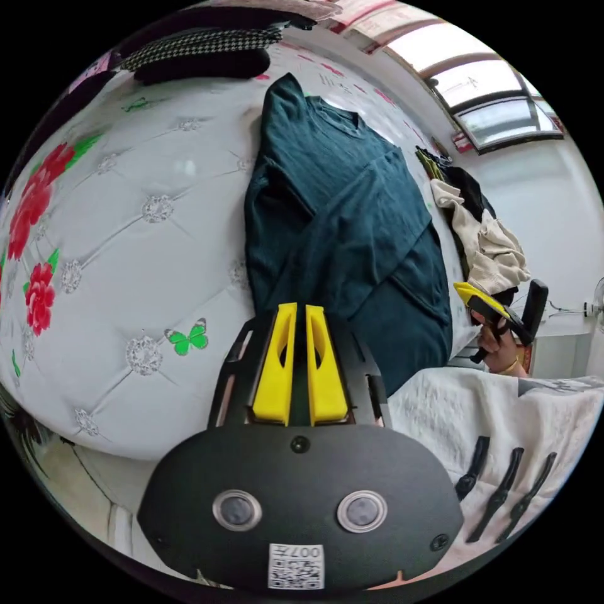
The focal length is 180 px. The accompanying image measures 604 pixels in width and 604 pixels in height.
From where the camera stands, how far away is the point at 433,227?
42.2 centimetres

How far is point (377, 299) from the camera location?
0.28 meters

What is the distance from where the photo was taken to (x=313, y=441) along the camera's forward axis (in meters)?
0.05

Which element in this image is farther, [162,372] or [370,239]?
[370,239]

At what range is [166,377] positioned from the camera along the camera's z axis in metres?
0.14

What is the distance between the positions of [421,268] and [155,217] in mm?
494

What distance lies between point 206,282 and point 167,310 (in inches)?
2.01

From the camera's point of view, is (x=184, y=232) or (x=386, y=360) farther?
(x=386, y=360)

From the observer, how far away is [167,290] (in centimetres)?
15.0

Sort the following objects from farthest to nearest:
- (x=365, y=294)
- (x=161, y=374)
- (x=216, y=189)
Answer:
(x=365, y=294) > (x=216, y=189) > (x=161, y=374)

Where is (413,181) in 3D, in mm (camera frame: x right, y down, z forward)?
(353, -403, 421)

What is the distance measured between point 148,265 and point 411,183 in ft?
2.17

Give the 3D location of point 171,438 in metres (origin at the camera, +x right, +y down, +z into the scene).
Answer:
(-0.142, 0.142, 0.125)

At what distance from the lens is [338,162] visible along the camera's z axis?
26.7 cm

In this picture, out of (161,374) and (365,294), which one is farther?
(365,294)

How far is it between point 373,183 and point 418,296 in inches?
10.25

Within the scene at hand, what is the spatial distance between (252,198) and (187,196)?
0.272 feet

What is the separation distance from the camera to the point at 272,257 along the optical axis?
196 millimetres

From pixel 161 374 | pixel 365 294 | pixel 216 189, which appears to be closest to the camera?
pixel 161 374

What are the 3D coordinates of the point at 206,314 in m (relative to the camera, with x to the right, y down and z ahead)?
(-0.101, 0.008, 0.169)

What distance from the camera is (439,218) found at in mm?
549

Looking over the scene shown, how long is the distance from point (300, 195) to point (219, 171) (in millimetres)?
115

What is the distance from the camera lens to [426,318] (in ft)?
1.20
